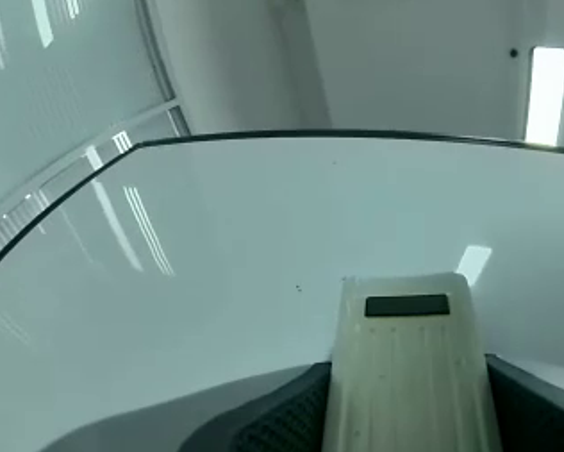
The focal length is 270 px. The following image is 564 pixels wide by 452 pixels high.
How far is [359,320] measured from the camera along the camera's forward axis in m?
0.09

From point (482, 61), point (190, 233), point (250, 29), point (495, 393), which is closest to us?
point (495, 393)

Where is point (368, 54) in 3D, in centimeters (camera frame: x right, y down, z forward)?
(49.6, -118.4, 162.0)

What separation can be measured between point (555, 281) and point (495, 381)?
0.337 ft

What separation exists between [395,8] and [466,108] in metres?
0.84

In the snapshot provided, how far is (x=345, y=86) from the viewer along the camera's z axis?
181.7 cm

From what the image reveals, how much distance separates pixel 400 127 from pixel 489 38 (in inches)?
35.25

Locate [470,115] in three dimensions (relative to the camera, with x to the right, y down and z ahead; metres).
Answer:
(1.252, -0.831, 1.503)

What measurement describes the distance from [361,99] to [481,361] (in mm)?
2065

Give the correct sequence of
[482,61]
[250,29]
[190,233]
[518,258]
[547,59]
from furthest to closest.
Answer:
[250,29] > [482,61] > [547,59] > [190,233] > [518,258]

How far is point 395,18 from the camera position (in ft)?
4.62

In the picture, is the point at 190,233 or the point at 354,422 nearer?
the point at 354,422

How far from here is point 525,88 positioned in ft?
3.88

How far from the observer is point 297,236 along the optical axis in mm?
197

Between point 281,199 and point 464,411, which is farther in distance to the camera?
point 281,199

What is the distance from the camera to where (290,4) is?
1681 millimetres

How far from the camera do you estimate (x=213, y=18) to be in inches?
55.86

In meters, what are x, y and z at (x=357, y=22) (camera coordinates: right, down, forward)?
(0.381, -1.355, 1.523)

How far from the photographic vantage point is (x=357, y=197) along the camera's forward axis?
0.729 feet

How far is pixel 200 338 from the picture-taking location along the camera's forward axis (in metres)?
0.15

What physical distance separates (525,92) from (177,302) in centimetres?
214.7

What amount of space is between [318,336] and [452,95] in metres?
2.01

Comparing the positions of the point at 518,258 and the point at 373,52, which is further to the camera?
the point at 373,52
